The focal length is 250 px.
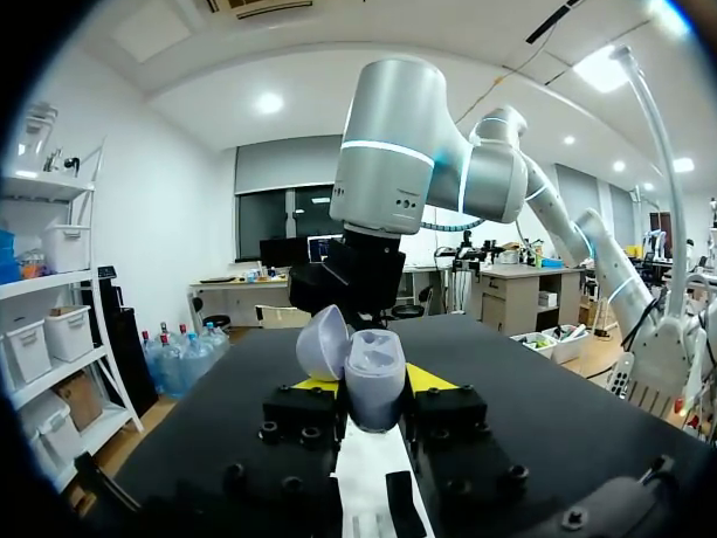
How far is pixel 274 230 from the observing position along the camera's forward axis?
2.948 m

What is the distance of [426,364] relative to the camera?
428mm

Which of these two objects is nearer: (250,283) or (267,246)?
(250,283)

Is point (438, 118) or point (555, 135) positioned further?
point (555, 135)

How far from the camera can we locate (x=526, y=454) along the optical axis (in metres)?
0.161

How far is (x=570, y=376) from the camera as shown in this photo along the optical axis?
0.270m

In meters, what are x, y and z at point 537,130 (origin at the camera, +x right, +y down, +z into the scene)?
(2.134, -1.714, 2.044)

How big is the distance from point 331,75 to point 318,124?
3.056 feet

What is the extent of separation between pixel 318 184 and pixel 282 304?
150.3cm

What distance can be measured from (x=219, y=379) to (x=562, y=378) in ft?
2.006

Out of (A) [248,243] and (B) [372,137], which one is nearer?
(B) [372,137]

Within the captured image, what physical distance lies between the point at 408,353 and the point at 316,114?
256.7 cm

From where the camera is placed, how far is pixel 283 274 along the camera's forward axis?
8.360 feet

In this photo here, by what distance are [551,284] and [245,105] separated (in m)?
3.341

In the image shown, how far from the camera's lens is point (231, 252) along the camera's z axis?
285.1cm

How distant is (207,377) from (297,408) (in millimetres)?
449

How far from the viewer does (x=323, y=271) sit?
25.0 cm

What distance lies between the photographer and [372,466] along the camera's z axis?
192 mm

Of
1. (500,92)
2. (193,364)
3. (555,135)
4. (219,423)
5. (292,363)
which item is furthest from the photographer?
(555,135)

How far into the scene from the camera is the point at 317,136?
2794 mm

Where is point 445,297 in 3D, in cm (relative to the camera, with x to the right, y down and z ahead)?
(93.7, 31.1, 254.9)

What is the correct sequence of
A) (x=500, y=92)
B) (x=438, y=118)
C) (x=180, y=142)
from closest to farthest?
(x=438, y=118)
(x=500, y=92)
(x=180, y=142)

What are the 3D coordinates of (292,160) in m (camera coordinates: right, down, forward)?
(-0.840, -1.361, 2.826)
